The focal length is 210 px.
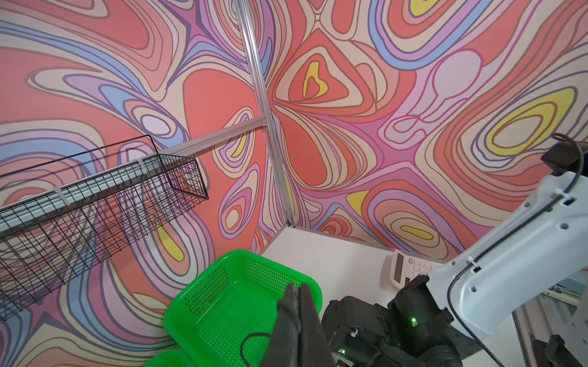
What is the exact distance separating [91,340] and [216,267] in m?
0.29

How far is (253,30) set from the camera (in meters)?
0.69

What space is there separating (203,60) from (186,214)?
16.73 inches

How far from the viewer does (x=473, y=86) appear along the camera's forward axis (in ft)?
1.51

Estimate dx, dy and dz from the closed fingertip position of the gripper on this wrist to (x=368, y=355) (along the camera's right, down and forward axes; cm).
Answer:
(9.4, 16.0, 16.9)

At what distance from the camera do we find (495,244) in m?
0.23

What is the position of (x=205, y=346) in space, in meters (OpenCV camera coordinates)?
(-0.234, 0.404, 0.534)

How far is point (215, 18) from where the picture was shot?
0.62 metres

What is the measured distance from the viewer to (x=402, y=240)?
0.72 metres

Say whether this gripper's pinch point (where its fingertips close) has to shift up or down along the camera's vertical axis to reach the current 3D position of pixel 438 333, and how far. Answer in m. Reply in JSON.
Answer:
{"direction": "down", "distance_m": 0.112}

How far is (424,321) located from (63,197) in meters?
0.59

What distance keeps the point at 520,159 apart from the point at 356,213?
448mm

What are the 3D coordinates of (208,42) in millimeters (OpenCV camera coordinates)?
(-259, -383, 612)

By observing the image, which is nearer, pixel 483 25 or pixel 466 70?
pixel 483 25

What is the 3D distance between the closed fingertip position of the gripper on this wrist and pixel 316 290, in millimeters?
462

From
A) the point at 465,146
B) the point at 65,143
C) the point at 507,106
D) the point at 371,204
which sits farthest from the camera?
the point at 371,204

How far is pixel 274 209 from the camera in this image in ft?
2.99

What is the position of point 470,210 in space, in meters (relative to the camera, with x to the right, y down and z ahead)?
(0.484, 0.078, 0.569)

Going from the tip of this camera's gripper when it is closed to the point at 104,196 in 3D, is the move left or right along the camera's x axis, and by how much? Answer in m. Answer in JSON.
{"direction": "left", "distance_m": 0.409}

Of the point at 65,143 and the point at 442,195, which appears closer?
the point at 65,143

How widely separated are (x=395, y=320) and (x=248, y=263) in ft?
1.58

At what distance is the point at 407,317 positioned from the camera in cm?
26.8

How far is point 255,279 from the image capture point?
0.67m

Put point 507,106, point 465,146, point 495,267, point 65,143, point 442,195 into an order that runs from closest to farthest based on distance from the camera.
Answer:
1. point 495,267
2. point 65,143
3. point 507,106
4. point 465,146
5. point 442,195

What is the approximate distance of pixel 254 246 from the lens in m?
0.82

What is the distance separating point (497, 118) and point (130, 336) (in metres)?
0.98

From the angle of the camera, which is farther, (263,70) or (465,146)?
(263,70)
